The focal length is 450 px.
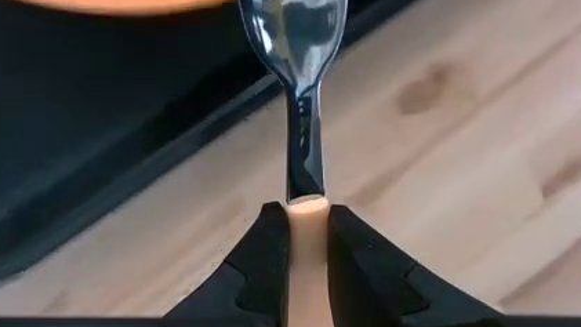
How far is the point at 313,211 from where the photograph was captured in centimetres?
10.3

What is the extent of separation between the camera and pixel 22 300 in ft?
0.688

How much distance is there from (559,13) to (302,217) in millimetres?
222

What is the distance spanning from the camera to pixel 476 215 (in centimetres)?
27.2

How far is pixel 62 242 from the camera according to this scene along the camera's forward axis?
0.185 meters

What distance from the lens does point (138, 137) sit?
0.196m

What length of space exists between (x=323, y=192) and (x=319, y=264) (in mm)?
17

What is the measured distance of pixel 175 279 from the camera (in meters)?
0.229

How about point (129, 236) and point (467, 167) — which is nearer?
point (129, 236)

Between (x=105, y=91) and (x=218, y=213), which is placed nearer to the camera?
(x=105, y=91)

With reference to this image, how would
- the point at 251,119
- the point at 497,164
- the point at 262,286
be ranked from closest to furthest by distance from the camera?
the point at 262,286, the point at 251,119, the point at 497,164

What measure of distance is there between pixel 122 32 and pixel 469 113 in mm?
183

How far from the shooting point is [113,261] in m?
0.217

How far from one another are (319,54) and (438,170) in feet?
0.559

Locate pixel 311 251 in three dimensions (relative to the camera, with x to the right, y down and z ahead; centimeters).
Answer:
(0.5, 2.0, 10.5)

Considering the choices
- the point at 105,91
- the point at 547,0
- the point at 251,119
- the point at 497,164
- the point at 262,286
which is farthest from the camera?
the point at 497,164

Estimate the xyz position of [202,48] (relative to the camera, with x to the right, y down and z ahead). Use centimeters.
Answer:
(-3.9, -5.1, 19.5)

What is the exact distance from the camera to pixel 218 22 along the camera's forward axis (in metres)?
0.193

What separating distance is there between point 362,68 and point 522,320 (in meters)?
0.193

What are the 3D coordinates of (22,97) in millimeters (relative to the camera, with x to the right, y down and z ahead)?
(-113, -28, 181)

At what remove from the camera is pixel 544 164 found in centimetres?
27.5

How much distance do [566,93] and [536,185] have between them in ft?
0.187

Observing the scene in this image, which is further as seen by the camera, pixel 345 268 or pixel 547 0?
pixel 547 0
